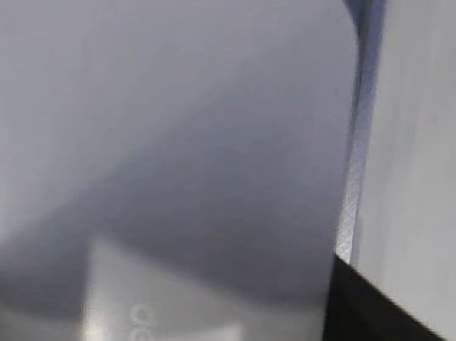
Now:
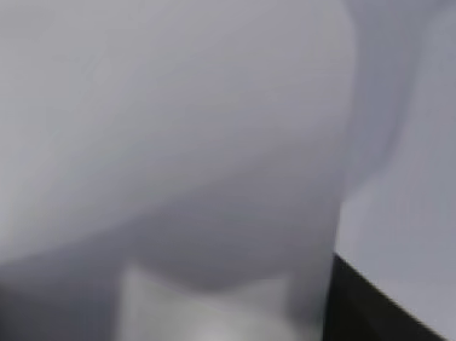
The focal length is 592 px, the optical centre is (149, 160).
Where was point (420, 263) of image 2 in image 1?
out of view
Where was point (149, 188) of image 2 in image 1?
out of view
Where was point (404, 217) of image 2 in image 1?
out of view
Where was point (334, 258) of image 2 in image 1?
on the gripper
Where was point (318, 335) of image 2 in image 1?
on the gripper
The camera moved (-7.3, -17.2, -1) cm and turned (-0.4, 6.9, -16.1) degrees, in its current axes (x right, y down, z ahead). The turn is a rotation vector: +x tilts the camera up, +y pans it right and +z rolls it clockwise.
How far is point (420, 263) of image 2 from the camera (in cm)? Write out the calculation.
Same point in image 1: out of view, so can't triangulate
Depth by eye ~ 21.6 cm
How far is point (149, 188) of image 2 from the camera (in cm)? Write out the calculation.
Same point in image 1: out of view, so can't triangulate
Depth by eye ~ 9.7 cm
